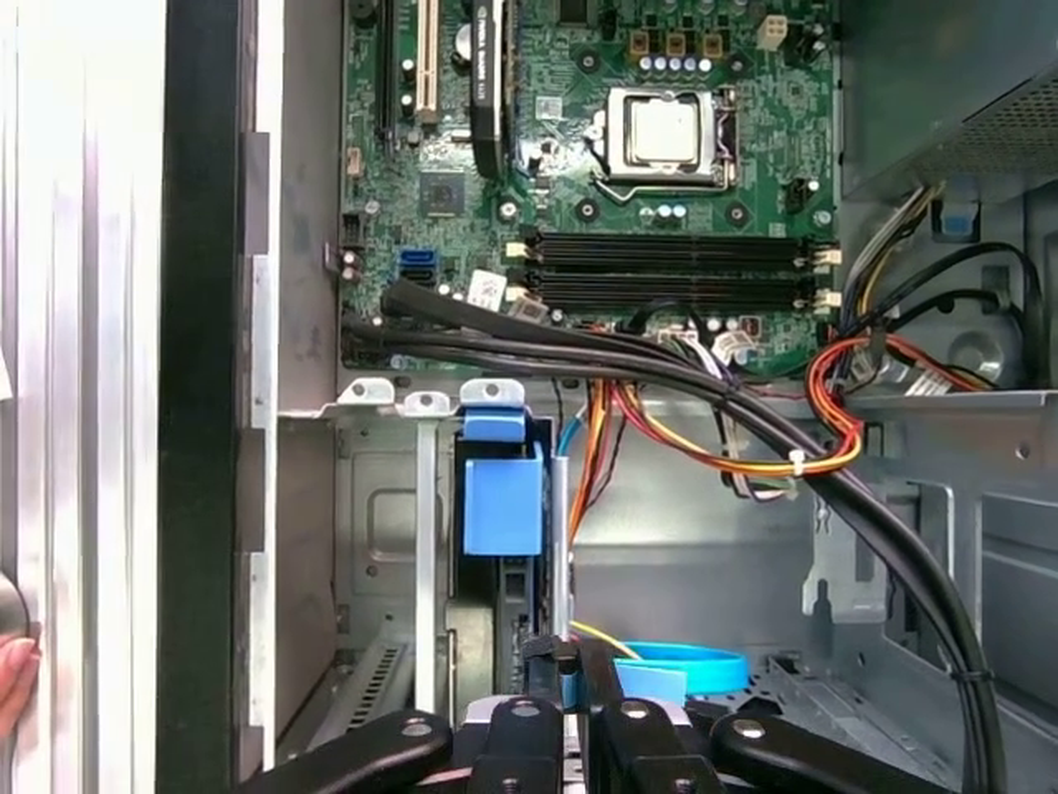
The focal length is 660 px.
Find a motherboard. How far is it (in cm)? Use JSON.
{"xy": [564, 161], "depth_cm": 32.3}
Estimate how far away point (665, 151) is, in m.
0.320
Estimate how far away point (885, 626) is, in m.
0.287
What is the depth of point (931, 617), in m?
0.213
